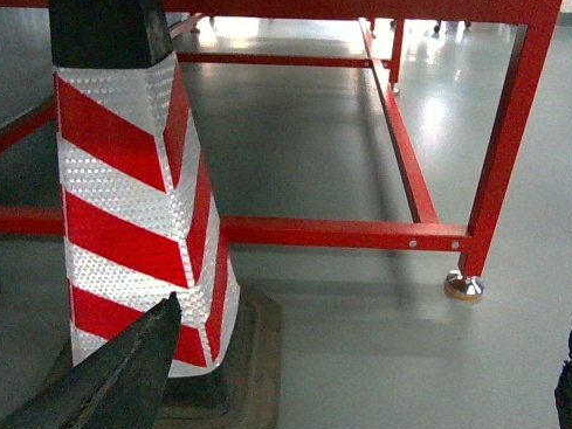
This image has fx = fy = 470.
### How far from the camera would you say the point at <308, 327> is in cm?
84.4 cm.

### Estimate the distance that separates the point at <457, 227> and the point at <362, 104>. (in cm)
108.2 cm.

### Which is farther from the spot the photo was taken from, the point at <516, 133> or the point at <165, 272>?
The point at <516, 133>.

